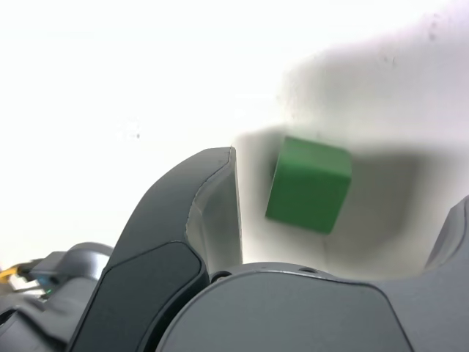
gripper opening for the slightly blurred solid green cube: 4.1 centimetres
